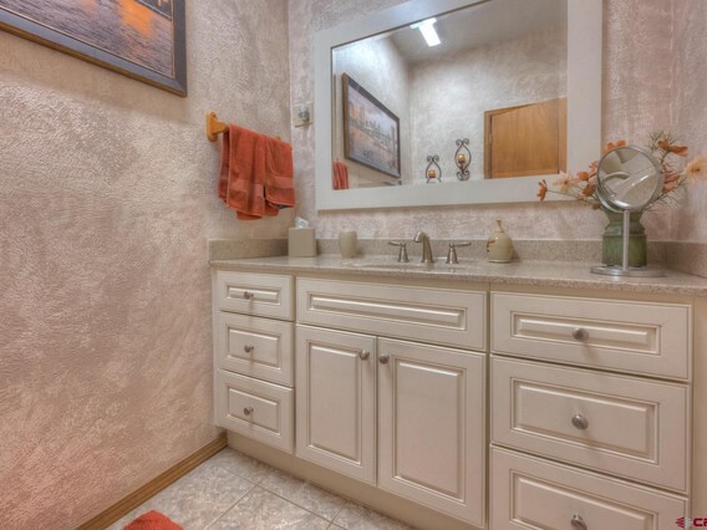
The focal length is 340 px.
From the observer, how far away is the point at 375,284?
1095mm

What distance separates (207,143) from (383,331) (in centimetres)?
108

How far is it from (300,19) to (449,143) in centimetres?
112

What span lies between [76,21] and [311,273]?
1036 millimetres

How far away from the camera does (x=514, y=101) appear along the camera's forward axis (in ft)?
4.55

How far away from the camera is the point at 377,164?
66.2 inches

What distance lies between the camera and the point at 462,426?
3.21 feet

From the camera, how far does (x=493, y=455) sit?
3.09 feet

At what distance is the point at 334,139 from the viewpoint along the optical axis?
5.84 ft

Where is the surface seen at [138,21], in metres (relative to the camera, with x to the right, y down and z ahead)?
(-0.74, -0.84, 1.15)

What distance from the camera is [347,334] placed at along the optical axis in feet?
3.77

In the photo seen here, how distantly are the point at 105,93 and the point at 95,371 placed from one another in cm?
90

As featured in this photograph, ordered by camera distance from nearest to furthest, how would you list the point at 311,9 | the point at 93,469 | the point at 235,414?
the point at 93,469 → the point at 235,414 → the point at 311,9

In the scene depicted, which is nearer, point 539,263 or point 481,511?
point 481,511

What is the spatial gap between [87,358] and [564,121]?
1839mm

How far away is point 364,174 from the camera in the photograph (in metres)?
1.71

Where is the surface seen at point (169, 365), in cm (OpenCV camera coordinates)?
(-71, 39, 130)

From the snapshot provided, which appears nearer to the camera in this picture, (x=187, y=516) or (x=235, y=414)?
(x=187, y=516)

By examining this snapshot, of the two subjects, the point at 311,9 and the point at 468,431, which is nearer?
the point at 468,431

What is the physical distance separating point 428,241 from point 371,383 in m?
0.60

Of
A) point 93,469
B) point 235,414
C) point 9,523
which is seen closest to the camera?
point 9,523

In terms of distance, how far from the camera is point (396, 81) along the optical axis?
1.62 metres

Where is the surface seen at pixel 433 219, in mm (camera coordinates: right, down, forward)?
(356, -204, 1560)
